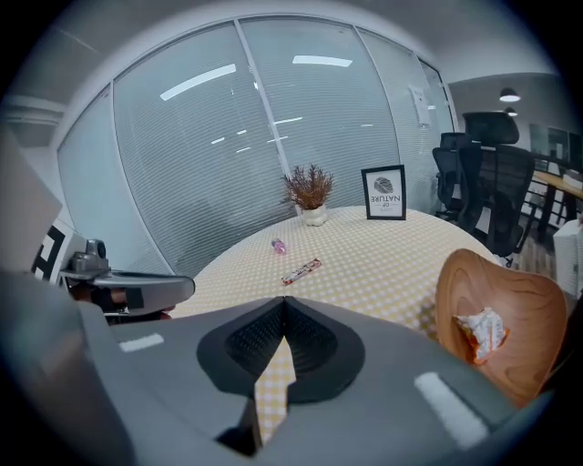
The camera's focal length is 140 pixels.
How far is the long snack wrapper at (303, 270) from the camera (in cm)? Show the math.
Real size: about 11.8 cm
Endpoints: (284, 283), (320, 260)
Size in the image = sqrt((320 - 284)^2 + (283 - 260)^2) = 43 px
Depth = focal length * real size / size in the image = 140 * 11.8 / 43 = 38.4 cm
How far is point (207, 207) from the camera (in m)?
0.806
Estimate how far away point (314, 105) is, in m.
0.722
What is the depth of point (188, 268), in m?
0.906
